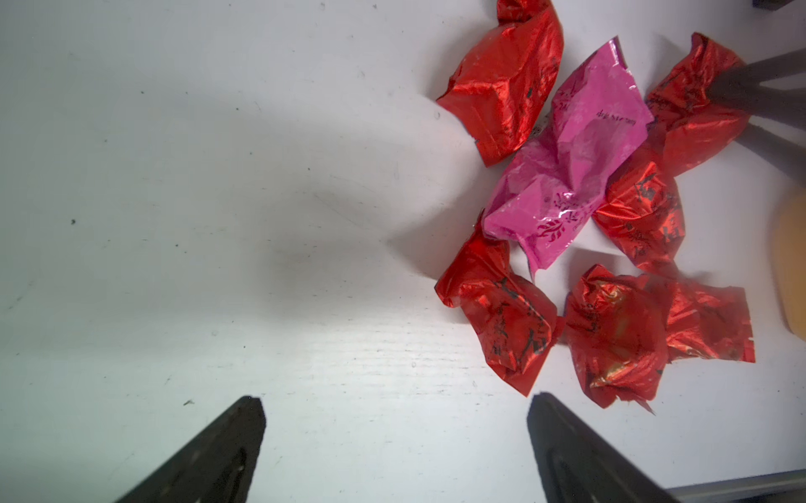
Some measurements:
| the pink tea bag observed depth (cm) | 14.3 |
| the pink tea bag breadth (cm) | 4.8 |
| the pink tea bag size along longest axis (cm) | 11.3 |
| the red packet at column 510, row 313 camera distance (cm) | 14.9 |
